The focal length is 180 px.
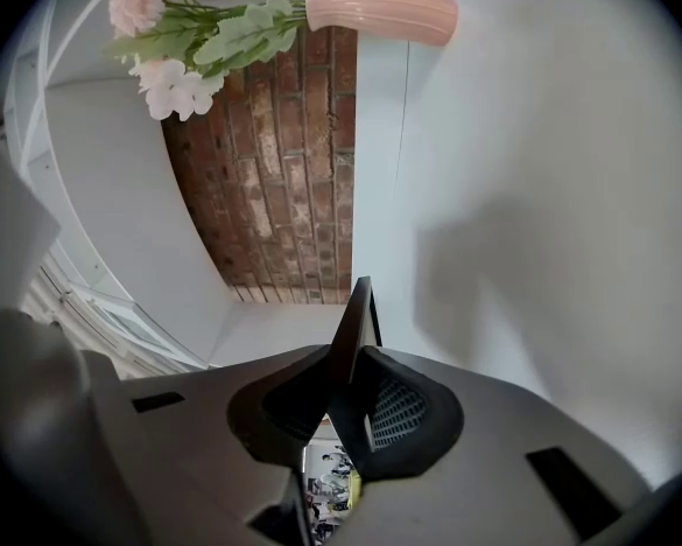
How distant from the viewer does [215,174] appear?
342 mm

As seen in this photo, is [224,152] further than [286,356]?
Yes

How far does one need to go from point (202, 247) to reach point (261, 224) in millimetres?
175

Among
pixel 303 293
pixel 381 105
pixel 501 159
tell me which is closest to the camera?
pixel 501 159

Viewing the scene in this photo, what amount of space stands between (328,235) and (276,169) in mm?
204

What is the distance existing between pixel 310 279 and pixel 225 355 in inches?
13.50

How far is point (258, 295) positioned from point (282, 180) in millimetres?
452

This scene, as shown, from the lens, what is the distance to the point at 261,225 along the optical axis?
1.451 feet

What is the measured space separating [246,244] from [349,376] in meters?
0.510

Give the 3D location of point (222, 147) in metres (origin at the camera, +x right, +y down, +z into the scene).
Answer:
(-0.273, -0.276, 0.301)

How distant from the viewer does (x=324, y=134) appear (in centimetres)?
29.4

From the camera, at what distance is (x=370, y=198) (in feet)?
1.046

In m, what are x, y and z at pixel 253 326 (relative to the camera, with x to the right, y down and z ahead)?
(-0.267, 0.163, 0.503)

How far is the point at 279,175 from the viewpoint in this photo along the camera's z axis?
13.88 inches

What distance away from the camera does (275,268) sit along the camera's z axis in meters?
0.548

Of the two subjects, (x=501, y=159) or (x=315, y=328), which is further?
(x=315, y=328)

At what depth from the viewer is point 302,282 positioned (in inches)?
23.18

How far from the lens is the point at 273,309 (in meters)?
0.547

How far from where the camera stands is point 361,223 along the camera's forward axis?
0.359m

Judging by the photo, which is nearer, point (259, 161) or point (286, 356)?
point (286, 356)

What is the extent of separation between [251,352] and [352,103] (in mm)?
635

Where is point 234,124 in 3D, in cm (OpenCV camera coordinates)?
(-23.0, -30.8, 26.9)

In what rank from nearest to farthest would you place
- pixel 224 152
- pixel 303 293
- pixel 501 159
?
pixel 501 159 < pixel 224 152 < pixel 303 293
